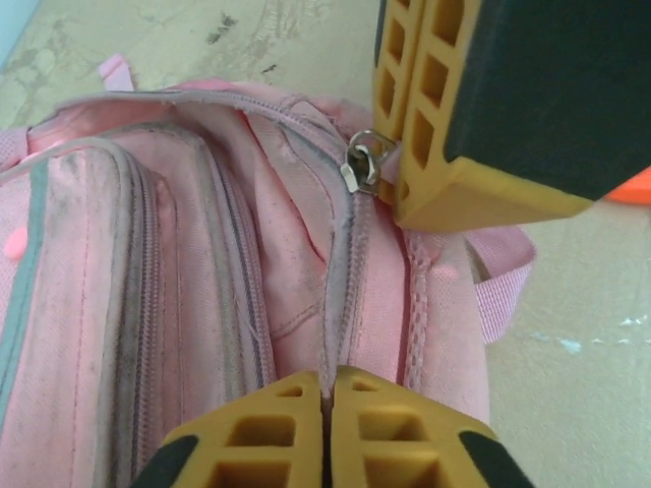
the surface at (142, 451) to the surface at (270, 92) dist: 124 mm
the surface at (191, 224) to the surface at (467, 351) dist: 102 mm
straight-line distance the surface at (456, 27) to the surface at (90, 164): 146 mm
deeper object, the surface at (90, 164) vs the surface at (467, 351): the surface at (90, 164)
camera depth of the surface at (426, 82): 78 mm
